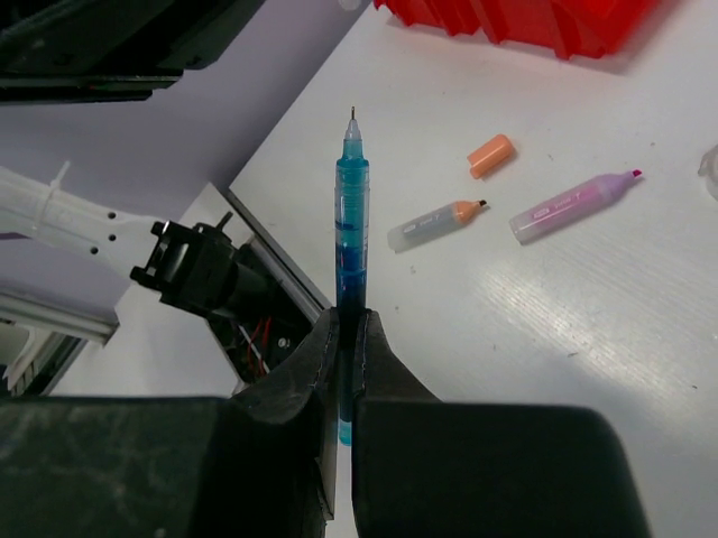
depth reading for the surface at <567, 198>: 351 mm
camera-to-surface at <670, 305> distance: 292 mm
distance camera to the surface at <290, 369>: 93 mm
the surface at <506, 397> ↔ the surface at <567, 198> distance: 164 mm
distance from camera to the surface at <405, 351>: 395 mm
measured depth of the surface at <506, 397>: 330 mm
